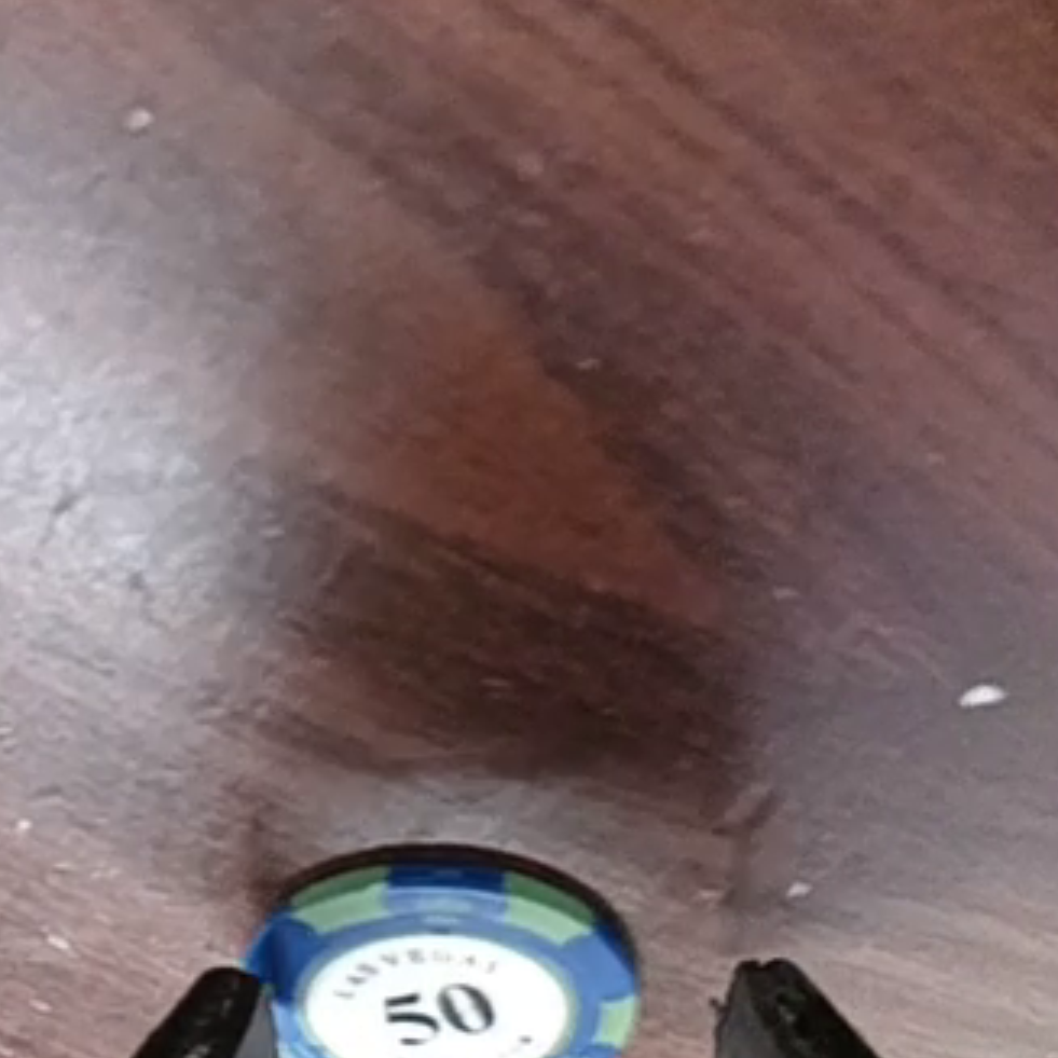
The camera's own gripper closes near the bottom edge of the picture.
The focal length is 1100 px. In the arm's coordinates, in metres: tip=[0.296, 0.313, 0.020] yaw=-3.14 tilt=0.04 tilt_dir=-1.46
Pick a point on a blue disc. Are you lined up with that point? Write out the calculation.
Blue disc: at (448, 988)
Where the gripper would land: (495, 986)
Gap right in the picture ≈ -0.005 m
Gap up in the picture ≈ 0.000 m
Picture right, in the arm's axes = (cos(yaw), sin(yaw)) = (cos(-3.14), sin(-3.14)) = (-1.000, -0.002)
Picture up, in the arm's axes = (-sin(yaw), cos(yaw)) = (0.002, -1.000)
Move = gap right × picture right + gap up × picture up = -0.005 × (-1.000, -0.002) + 0.000 × (0.002, -1.000) = (0.005, 0.000) m
Goal = tip + move = (0.296, 0.313) + (0.005, 0.000) = (0.301, 0.313) m
Distance to move = √(0.005² + 0.000²) = 0.005 m
Lined up (within 0.02 m)? 0.005 < 0.02, so yes
